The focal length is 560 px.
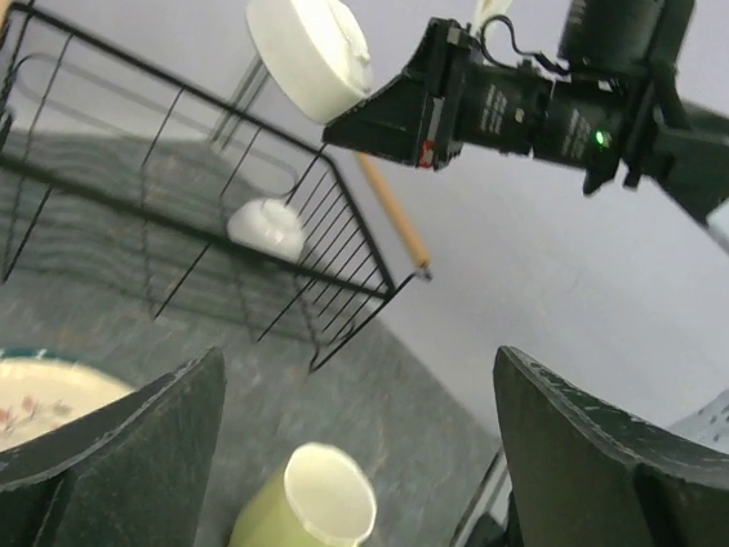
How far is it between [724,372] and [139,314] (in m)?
0.74

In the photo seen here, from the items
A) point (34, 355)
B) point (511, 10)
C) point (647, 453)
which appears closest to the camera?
point (647, 453)

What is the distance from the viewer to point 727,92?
0.66 m

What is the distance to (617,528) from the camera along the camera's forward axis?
7.6 cm

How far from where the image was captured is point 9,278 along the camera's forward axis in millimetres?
517

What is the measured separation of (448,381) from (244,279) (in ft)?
1.20

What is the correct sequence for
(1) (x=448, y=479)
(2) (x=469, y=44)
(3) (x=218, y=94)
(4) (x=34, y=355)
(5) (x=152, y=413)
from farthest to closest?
(3) (x=218, y=94) → (1) (x=448, y=479) → (4) (x=34, y=355) → (2) (x=469, y=44) → (5) (x=152, y=413)

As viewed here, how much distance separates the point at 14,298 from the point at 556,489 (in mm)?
536

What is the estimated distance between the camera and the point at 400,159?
41.3cm

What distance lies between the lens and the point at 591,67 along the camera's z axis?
35.0 centimetres

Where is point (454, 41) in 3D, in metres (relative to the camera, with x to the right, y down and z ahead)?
(0.058, -0.150, 0.364)

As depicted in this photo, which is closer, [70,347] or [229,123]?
[70,347]

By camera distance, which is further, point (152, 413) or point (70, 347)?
point (70, 347)

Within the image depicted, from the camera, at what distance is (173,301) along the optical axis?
2.070 feet

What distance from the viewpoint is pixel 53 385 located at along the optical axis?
43.8 centimetres

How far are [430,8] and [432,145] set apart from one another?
21.09 inches

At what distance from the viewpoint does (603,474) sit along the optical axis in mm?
80

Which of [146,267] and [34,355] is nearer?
[34,355]

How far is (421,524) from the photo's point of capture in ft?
2.02

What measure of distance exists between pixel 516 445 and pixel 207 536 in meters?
0.41

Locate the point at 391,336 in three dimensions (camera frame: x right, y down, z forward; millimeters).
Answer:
(43, 100, 884)

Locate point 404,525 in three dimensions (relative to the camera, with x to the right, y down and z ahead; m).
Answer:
(0.044, 0.275, 0.599)

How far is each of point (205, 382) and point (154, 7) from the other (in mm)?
754
